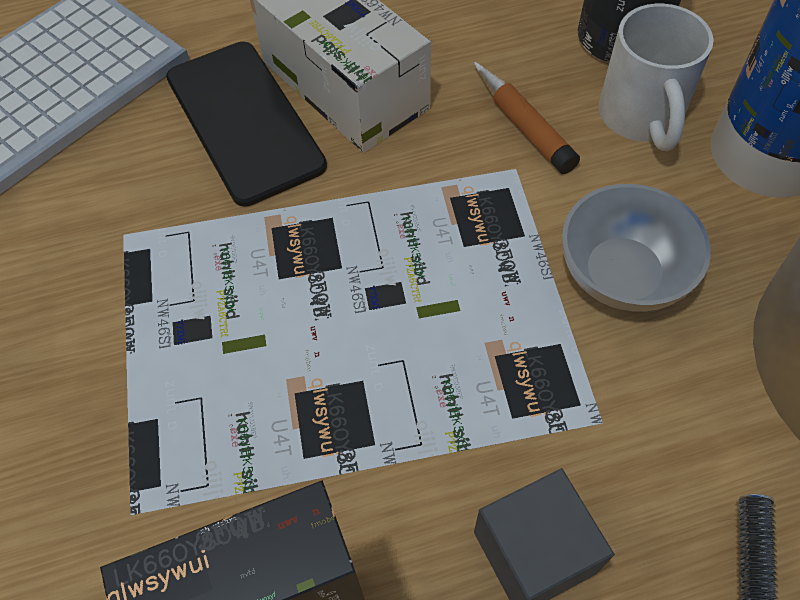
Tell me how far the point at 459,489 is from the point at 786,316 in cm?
22.2

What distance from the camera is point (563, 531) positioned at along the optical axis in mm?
426

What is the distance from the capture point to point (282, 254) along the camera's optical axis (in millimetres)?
580

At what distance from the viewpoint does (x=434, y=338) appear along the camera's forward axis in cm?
54.3

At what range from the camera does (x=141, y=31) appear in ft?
2.213

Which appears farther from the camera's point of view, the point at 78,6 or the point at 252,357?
the point at 78,6

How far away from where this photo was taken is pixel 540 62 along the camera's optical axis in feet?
2.199

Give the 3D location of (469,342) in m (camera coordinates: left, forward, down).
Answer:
(-0.047, 0.541, 0.029)

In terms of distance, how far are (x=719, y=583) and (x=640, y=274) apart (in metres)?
0.206

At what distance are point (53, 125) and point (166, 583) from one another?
1.452 feet

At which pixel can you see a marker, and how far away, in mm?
(531, 122), 614 mm

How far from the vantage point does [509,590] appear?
446mm

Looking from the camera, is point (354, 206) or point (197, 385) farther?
point (354, 206)

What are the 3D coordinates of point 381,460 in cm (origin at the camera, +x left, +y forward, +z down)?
(1.2, 50.1, 10.0)

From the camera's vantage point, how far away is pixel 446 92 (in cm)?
65.6

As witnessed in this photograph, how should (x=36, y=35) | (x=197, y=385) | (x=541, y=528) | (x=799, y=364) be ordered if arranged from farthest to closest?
(x=36, y=35), (x=197, y=385), (x=799, y=364), (x=541, y=528)

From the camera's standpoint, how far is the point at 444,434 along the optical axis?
0.509 meters

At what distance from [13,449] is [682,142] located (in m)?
0.524

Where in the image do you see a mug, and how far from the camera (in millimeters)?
(653, 85), 576 millimeters
